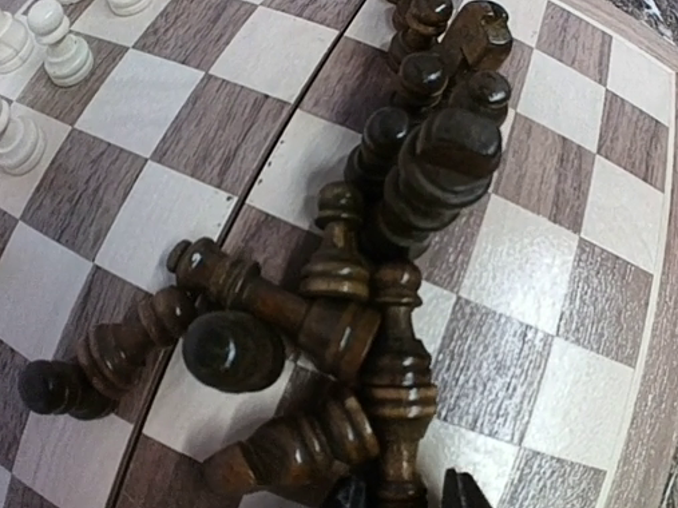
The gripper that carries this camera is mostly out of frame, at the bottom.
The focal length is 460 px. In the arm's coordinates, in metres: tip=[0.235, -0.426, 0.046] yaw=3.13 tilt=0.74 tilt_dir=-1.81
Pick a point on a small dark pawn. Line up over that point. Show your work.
Small dark pawn: at (372, 158)
Where the gripper would land: (400, 487)
Gap right in the picture ≈ -0.010 m
Gap up in the picture ≈ 0.072 m
Picture right, in the arm's axes = (cos(yaw), sin(yaw)) = (cos(3.13), sin(3.13)) = (-1.000, 0.012)
Picture up, in the arm's axes = (-sin(yaw), cos(yaw)) = (-0.012, -1.000)
Move = gap right × picture right + gap up × picture up = -0.010 × (-1.000, 0.012) + 0.072 × (-0.012, -1.000) = (0.009, -0.072) m
Goal = tip + move = (0.235, -0.426) + (0.009, -0.072) = (0.244, -0.498) m
Distance to move = √(0.009² + (-0.072)²) = 0.073 m
Already lined up (within 0.02 m)? 0.073 ≥ 0.02, so no
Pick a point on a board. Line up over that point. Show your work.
Board: at (226, 100)
Where the gripper would land: (400, 487)
Gap right in the picture ≈ -0.048 m
Gap up in the picture ≈ 0.098 m
Picture right, in the arm's axes = (cos(yaw), sin(yaw)) = (cos(3.13), sin(3.13)) = (-1.000, 0.012)
Picture up, in the arm's axes = (-sin(yaw), cos(yaw)) = (-0.012, -1.000)
Move = gap right × picture right + gap up × picture up = -0.048 × (-1.000, 0.012) + 0.098 × (-0.012, -1.000) = (0.047, -0.099) m
Goal = tip + move = (0.235, -0.426) + (0.047, -0.099) = (0.282, -0.525) m
Distance to move = √(0.047² + (-0.099)²) = 0.110 m
Already lined up (within 0.02 m)? 0.110 ≥ 0.02, so no
